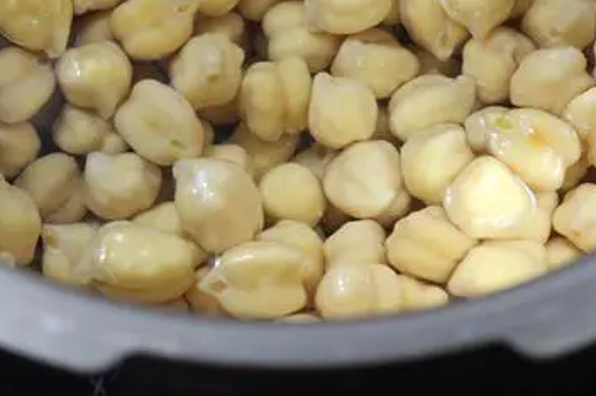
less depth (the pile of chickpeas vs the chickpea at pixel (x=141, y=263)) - the chickpea
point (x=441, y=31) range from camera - 0.348 metres
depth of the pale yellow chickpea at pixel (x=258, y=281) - 0.310 metres
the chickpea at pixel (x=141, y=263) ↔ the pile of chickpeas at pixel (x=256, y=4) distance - 0.064 metres
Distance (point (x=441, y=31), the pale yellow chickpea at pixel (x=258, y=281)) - 0.059 metres
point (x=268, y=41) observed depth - 0.355 metres
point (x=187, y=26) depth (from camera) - 0.348 metres
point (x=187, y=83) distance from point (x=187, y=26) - 0.012 metres
